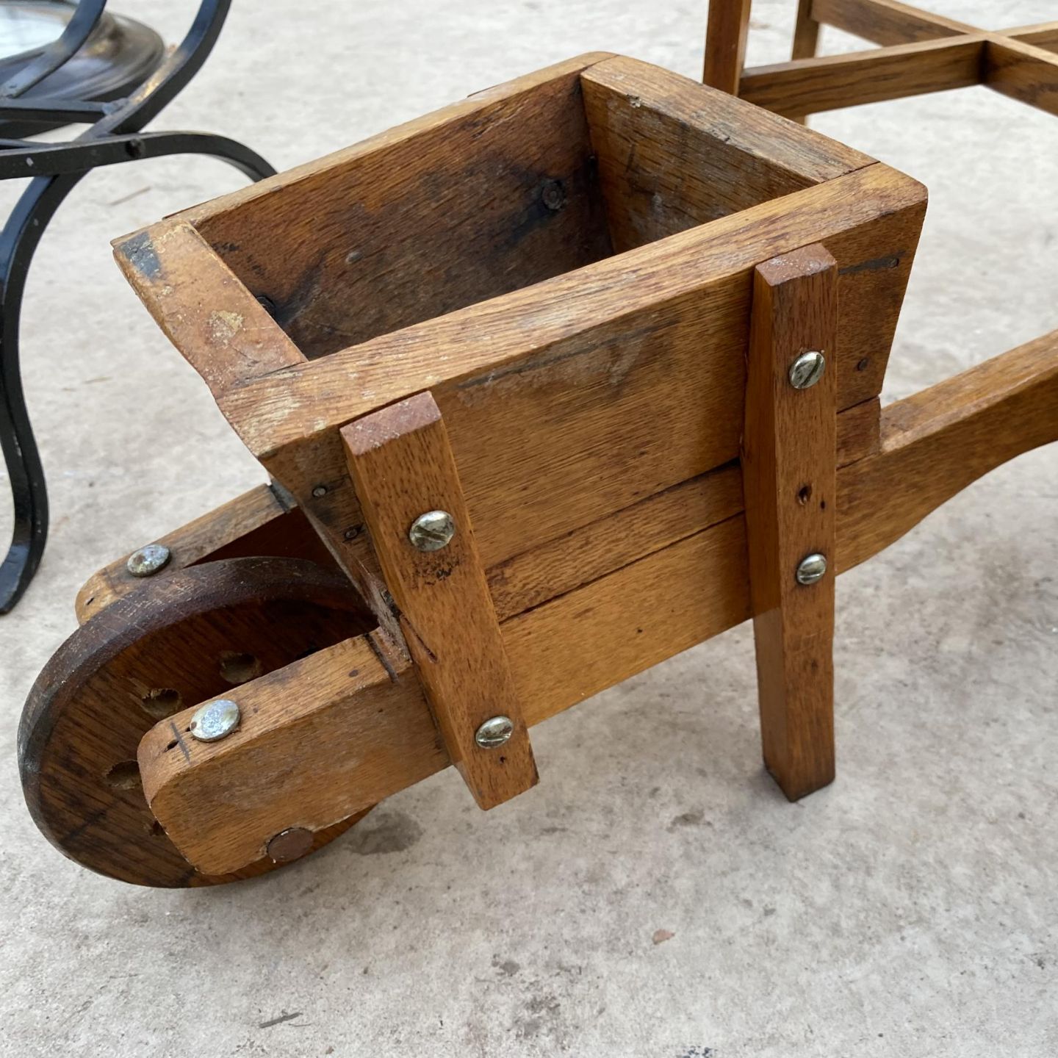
To pick up the wooden wheel @ (159, 683), how wide is it across?
Answer:
12.9 cm or so.
What's the depth of the wooden plank side @ (596, 369) in this frame?
Answer:
It's roughly 61.6 cm from the lens.
